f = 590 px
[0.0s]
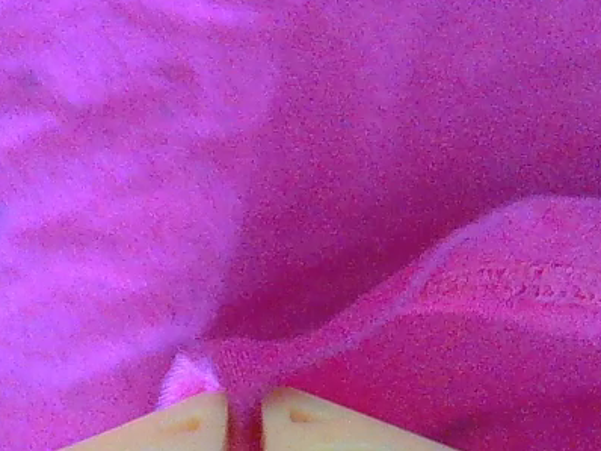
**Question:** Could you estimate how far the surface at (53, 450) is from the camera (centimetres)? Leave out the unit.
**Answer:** 14.3

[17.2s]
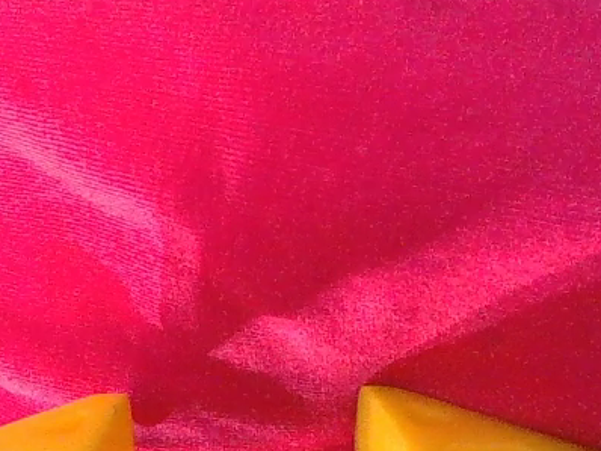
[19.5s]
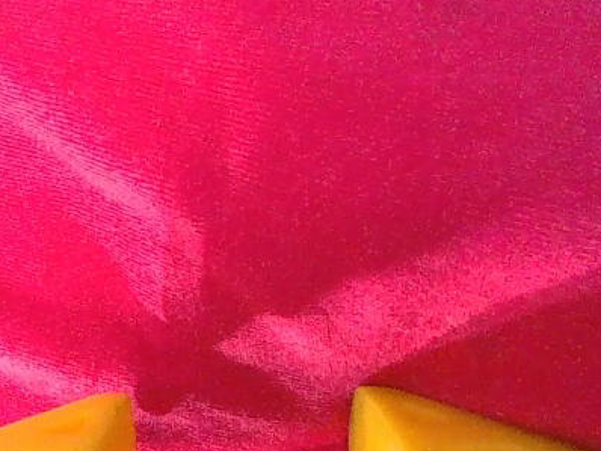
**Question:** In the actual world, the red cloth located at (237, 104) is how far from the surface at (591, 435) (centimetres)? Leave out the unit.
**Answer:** 6.4

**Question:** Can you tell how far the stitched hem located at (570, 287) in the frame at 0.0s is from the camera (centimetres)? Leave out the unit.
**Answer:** 13.3

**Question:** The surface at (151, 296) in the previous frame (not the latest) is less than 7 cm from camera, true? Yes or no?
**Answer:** no

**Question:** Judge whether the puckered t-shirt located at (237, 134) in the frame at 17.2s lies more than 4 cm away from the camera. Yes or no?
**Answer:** yes

